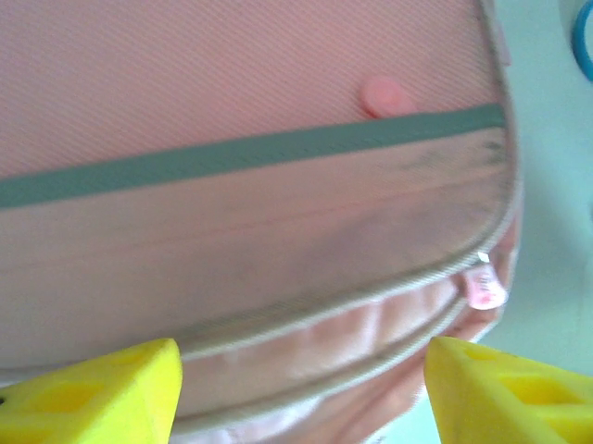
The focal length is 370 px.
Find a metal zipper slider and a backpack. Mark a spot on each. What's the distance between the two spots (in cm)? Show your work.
Metal zipper slider: at (486, 293), depth ~ 14.2 cm
Backpack: at (274, 185), depth ~ 11.2 cm
Difference in the image plane ~ 9.1 cm
Depth difference = 14.2 - 11.2 = 3.0 cm
Distance = sqrt(difference in the image plane**2 + depth difference**2) = sqrt(9.1**2 + 3.0**2) = 9.6 cm
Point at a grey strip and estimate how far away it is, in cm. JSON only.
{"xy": [192, 162], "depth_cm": 10.7}
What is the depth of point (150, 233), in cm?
10.4
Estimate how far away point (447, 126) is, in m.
0.123
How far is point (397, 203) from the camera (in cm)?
12.0
